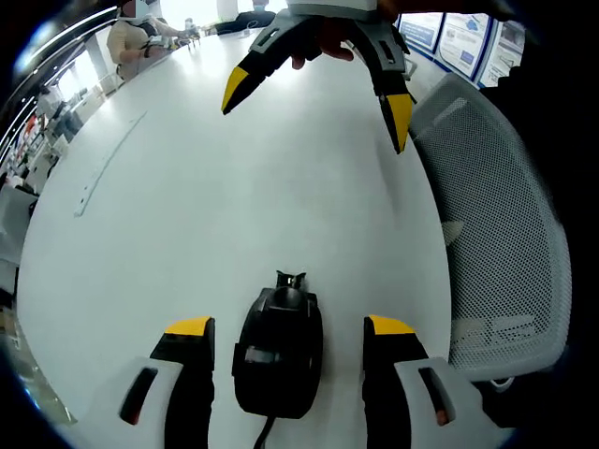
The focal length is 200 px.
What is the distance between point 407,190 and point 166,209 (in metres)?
0.316

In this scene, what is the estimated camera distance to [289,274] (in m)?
0.175

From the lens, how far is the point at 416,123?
29.1cm

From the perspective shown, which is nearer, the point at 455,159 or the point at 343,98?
the point at 455,159

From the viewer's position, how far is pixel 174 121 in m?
0.301

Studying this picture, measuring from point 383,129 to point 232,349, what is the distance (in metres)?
0.376

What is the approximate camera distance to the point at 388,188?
232 mm

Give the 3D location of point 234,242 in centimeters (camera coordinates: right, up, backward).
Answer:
(-6.3, -1.3, -19.7)

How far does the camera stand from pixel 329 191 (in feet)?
0.741

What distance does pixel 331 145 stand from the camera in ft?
0.855

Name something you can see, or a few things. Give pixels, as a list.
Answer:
- tape measure (279, 351)
- grey mesh chair (496, 215)

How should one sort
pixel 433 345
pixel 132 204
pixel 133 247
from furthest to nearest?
pixel 132 204 > pixel 133 247 > pixel 433 345

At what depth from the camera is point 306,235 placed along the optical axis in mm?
202

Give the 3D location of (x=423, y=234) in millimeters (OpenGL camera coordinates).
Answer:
(155, -5, -205)

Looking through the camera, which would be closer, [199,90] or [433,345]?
[433,345]

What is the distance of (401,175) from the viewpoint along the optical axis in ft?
0.795

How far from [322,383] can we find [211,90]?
564mm

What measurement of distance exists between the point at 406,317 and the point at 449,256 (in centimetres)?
13.5
